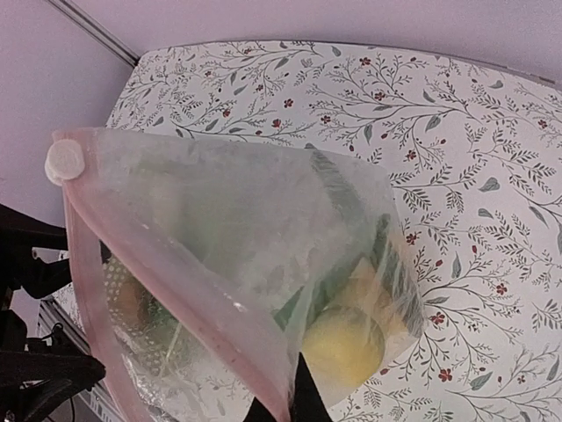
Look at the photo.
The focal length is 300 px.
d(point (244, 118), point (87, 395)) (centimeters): 69
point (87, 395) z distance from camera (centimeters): 49
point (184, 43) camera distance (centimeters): 61
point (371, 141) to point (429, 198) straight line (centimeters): 11
